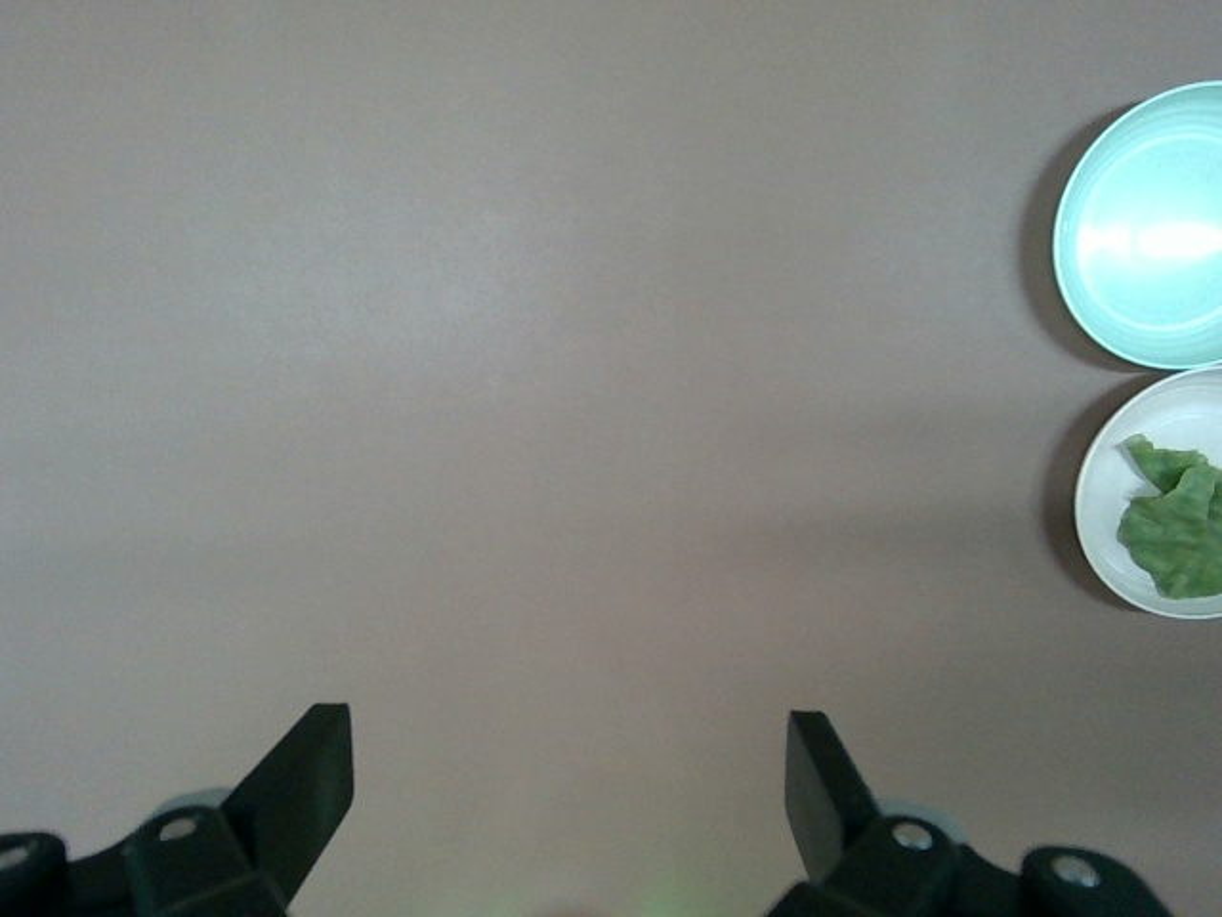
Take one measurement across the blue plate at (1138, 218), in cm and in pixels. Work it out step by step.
Real span ≈ 18.1 cm
Opposite edges: (1137, 106), (1137, 362)
Apparent span = 362 − 106 = 256 px
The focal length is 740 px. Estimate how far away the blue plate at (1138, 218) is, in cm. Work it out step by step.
Depth = focal length × real span ÷ apparent span = 740 × 18.1 ÷ 256 = 52.3 cm
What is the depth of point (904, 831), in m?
0.10
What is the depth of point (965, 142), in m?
0.55
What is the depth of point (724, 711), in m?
0.64
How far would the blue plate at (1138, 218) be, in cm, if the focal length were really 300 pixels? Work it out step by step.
Depth = focal length × real span ÷ apparent span = 300 × 18.1 ÷ 256 = 21.2 cm
